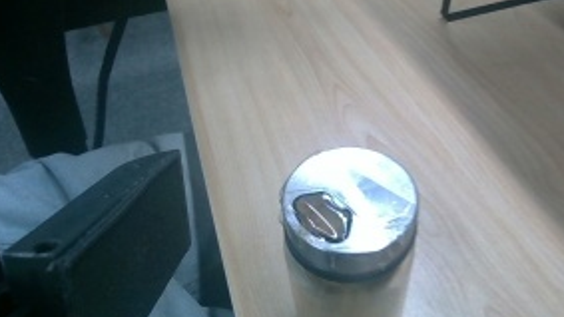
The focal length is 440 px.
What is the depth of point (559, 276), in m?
0.312
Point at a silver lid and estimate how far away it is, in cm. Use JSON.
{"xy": [349, 202], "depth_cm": 20.6}
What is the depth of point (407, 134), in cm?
42.8
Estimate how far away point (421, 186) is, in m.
0.379
